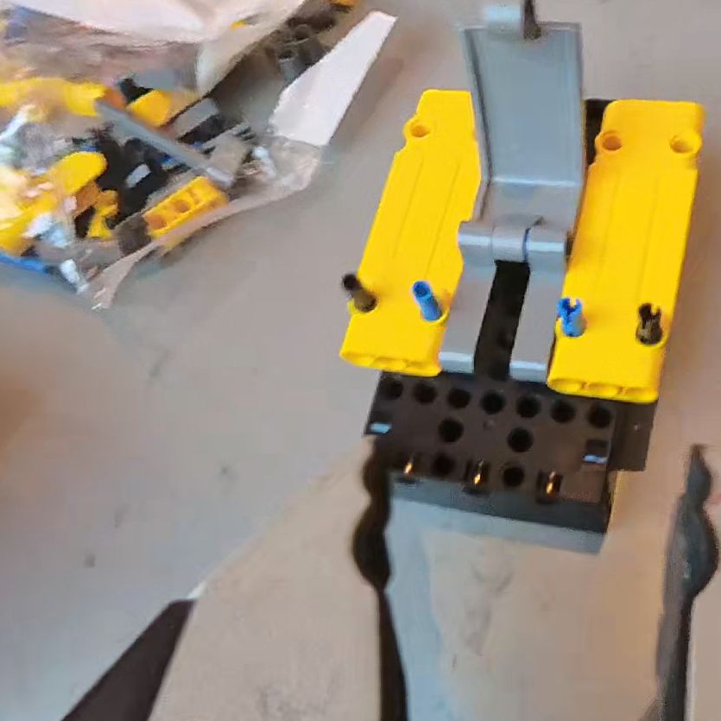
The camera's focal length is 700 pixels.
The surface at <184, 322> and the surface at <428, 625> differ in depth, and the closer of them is the surface at <428, 625>.
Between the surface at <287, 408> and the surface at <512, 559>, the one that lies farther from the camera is the surface at <287, 408>.
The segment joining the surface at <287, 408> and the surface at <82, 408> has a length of 6.3 cm.
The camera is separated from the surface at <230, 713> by 7.5 cm.
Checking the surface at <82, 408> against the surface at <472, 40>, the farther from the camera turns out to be the surface at <82, 408>.
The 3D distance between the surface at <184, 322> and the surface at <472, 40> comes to 12.0 cm.
